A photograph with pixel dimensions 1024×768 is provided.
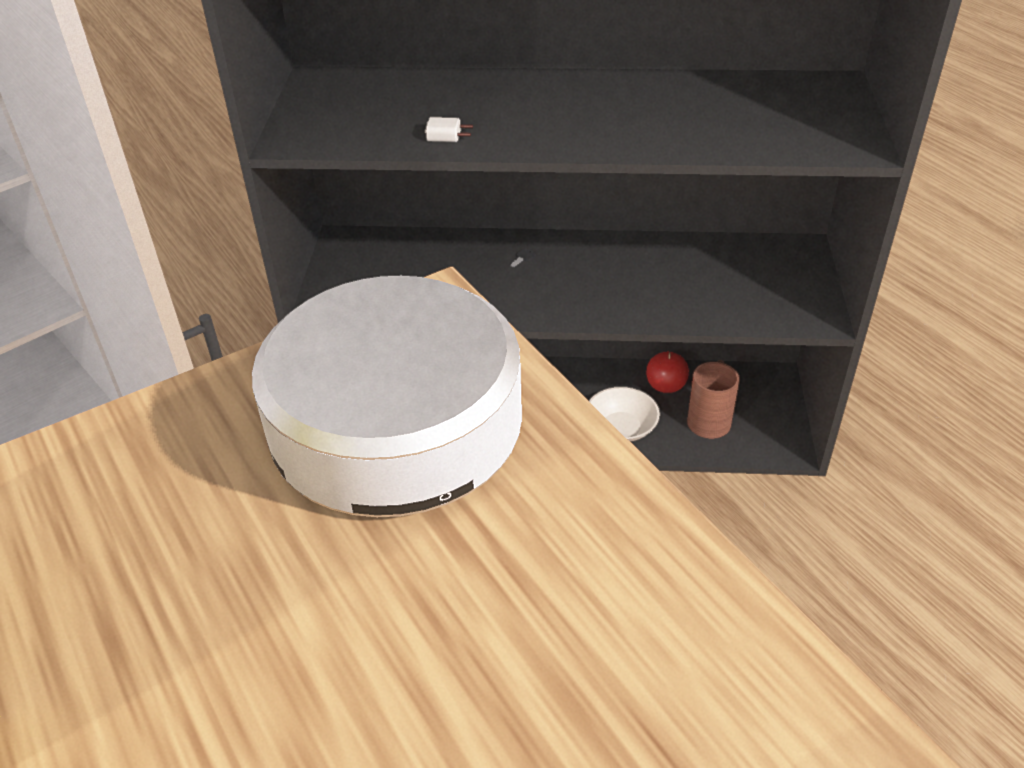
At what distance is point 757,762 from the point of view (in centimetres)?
25.5

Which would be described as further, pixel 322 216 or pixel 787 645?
pixel 322 216

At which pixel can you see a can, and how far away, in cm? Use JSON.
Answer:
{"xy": [389, 395], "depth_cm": 30.4}

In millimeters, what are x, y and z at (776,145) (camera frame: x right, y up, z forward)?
(304, 275, 1162)

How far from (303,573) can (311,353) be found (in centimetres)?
6.9

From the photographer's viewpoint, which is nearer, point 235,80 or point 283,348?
point 283,348

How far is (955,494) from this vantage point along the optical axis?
1.44 m

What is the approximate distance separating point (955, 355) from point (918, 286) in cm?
18.4

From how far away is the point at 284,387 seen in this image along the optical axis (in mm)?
308

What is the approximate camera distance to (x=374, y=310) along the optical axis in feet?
1.09

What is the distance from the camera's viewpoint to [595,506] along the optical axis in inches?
12.44

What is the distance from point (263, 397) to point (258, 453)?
1.39 inches

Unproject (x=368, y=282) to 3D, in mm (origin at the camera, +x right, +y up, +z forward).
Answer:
(-49, 35, 345)

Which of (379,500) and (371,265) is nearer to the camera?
(379,500)

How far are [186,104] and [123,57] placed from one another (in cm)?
33.4

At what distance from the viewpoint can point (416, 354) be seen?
31.7 centimetres

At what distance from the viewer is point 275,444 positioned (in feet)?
1.02

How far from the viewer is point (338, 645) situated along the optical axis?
11.10 inches
